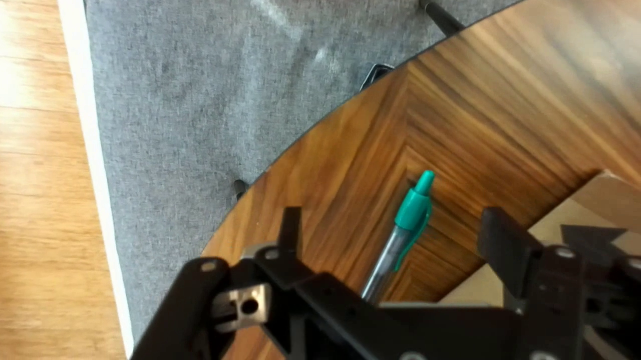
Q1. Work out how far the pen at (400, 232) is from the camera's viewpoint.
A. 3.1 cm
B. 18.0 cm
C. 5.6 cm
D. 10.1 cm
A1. B

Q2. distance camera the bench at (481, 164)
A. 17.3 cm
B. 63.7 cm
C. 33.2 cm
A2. A

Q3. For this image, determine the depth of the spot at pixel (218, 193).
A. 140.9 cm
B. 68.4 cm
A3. B

